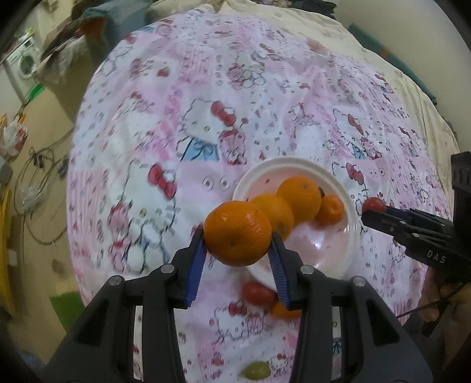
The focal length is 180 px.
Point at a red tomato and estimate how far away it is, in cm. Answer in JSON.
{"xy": [255, 293], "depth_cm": 17.7}
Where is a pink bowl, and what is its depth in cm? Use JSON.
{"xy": [331, 247], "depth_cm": 23.4}
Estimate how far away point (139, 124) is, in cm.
22.7
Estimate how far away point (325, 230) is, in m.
0.25
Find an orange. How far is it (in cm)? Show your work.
Pixel: (236, 229)
Endpoints: (203, 233), (271, 233)
Apparent size = 271 - 203 = 68 px
Actual size ≈ 3.9 cm
Distance from the camera = focal length * actual size / apparent size = 180 * 3.9 / 68 = 10.3 cm
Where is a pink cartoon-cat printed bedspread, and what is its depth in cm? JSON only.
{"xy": [200, 96], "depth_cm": 29.6}
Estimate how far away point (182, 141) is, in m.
0.25
